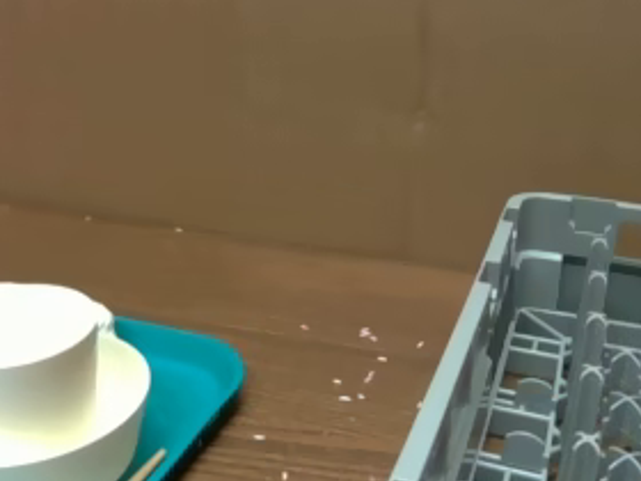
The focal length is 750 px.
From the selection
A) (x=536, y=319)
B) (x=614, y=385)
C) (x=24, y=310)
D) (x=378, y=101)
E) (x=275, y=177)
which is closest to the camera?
(x=24, y=310)

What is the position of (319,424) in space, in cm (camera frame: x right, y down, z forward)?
(0.0, 10.7, 42.5)

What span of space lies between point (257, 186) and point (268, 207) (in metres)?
0.021

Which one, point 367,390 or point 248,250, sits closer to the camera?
point 367,390

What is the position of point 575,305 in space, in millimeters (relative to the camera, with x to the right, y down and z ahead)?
(173, 44, 489)

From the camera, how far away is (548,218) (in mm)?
493

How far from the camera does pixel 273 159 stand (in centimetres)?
65.5

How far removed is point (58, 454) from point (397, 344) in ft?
0.821

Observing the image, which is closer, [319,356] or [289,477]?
[289,477]

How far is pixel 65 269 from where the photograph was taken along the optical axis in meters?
0.627

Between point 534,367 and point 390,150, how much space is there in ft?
0.778

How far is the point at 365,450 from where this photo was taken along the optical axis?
0.403m

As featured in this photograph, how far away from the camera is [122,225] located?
0.720 m

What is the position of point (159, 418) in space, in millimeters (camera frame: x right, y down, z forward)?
(-92, 102, 426)

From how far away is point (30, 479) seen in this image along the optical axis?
0.325 metres

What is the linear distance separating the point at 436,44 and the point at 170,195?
285 millimetres

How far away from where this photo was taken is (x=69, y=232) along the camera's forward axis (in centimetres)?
70.5

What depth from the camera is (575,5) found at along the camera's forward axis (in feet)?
1.744

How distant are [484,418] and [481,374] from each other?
51mm

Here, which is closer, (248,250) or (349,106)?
(349,106)

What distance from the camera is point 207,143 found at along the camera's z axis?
2.201ft

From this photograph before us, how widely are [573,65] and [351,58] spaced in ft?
0.561

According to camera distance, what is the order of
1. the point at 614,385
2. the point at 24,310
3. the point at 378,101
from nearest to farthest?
the point at 24,310, the point at 614,385, the point at 378,101
